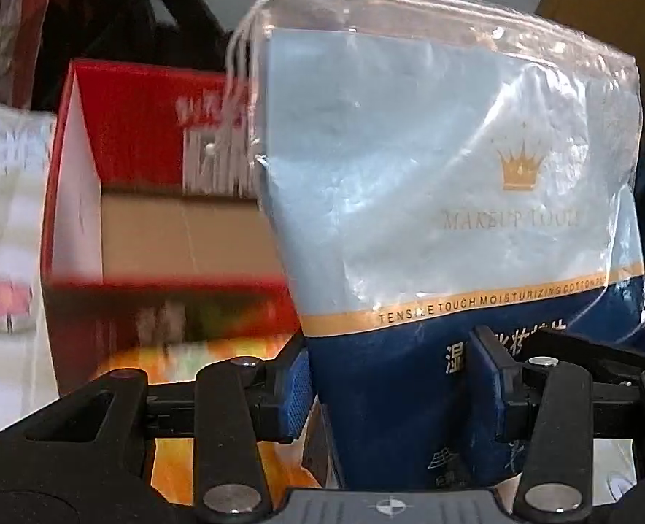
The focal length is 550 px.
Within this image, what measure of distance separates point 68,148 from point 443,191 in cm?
26.8

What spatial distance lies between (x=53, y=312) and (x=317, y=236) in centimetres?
16.7

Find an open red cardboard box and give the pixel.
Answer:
[140, 182]

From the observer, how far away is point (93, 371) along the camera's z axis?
27.4cm

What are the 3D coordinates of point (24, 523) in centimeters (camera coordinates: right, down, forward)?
(-3.8, 3.3, 5.5)

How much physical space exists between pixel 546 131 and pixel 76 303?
0.696 ft

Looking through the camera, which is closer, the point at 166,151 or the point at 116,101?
the point at 116,101

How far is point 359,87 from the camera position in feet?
0.444

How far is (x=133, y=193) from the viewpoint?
0.462m

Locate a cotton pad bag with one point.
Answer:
[446,168]

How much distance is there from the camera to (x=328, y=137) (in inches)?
5.36

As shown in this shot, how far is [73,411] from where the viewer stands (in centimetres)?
8.4

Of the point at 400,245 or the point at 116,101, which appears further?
the point at 116,101

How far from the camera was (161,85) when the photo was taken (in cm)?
40.3

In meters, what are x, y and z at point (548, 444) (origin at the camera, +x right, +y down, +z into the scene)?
(0.032, 0.027, 0.070)

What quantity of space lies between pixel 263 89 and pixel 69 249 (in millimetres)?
196

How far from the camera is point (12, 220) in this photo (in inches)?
15.71

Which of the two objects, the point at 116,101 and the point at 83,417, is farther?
the point at 116,101

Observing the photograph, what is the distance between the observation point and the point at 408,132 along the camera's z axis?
140 millimetres
